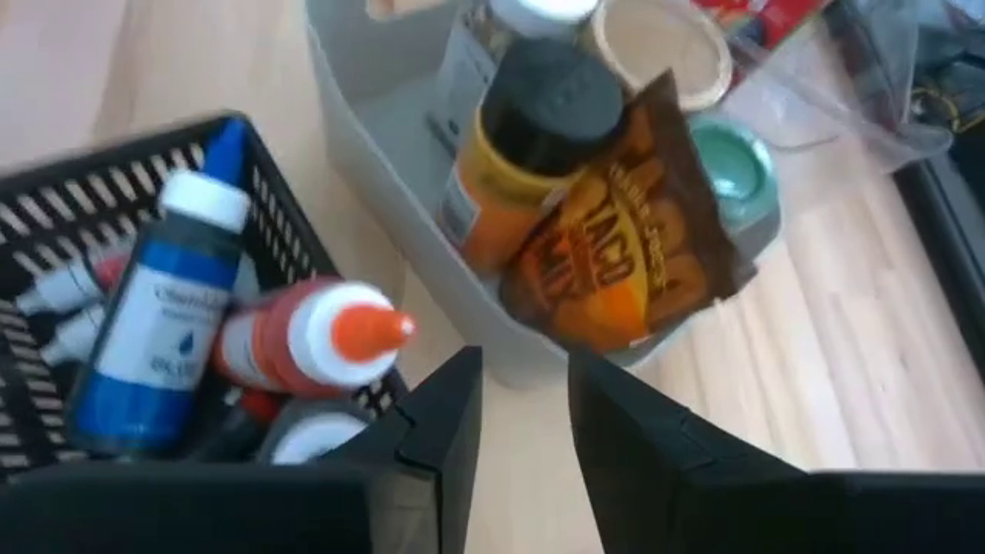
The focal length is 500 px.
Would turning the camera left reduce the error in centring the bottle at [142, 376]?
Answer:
yes
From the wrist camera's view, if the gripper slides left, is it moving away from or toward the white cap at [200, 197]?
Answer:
toward
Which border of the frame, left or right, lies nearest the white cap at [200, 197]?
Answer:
left
